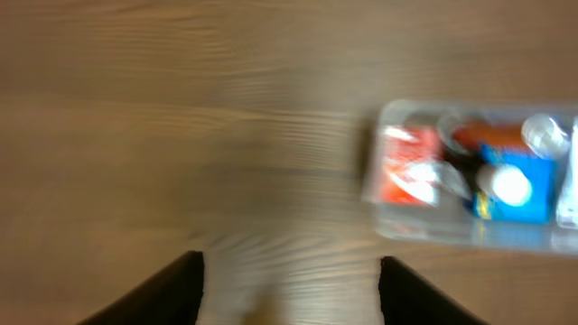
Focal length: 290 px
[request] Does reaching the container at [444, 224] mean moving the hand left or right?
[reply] Right.
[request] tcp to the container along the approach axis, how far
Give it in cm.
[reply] 23.0 centimeters.
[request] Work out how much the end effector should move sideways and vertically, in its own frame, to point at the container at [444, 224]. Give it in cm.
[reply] Right by 19.7 centimeters, down by 16.1 centimeters.
